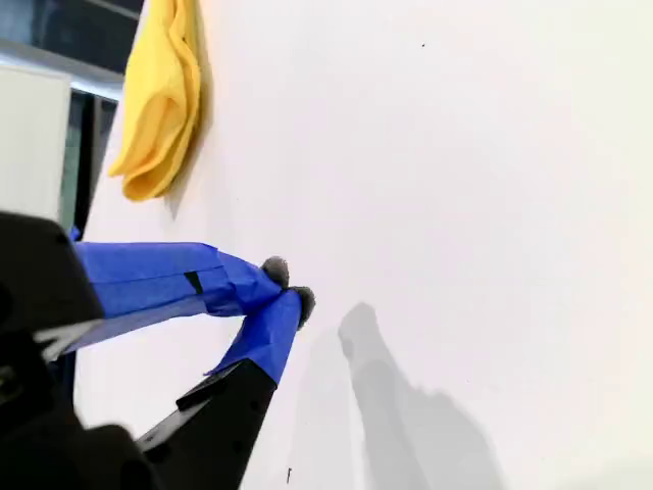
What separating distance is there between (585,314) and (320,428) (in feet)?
0.33

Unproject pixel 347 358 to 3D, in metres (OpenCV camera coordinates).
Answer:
(0.006, 0.038, 0.155)

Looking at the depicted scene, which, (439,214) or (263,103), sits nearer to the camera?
(439,214)

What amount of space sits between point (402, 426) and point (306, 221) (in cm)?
8.6

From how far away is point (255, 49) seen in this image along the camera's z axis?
24.7 cm

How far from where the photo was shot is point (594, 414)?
93 millimetres

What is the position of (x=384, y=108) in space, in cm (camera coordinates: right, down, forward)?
(1.8, -4.5, 15.5)

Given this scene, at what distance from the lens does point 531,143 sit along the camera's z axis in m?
0.11

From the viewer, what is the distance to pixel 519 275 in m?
0.11

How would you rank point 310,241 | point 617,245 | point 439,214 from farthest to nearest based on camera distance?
point 310,241, point 439,214, point 617,245

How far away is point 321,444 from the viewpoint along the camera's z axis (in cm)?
16.0

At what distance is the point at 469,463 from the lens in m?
0.11

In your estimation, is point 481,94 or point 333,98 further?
point 333,98

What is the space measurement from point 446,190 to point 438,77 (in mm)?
35

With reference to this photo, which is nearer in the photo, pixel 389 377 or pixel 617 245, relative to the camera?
pixel 617 245

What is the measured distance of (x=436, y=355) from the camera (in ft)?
0.41

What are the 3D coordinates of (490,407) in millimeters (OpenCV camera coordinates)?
(38, 39, 111)

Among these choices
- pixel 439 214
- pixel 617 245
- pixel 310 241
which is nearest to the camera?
pixel 617 245

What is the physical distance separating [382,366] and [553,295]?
0.06 m

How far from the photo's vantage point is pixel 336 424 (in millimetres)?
156

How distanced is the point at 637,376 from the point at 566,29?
0.08 meters

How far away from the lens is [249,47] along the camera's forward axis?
25.4 centimetres

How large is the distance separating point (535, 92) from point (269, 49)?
15.8 cm
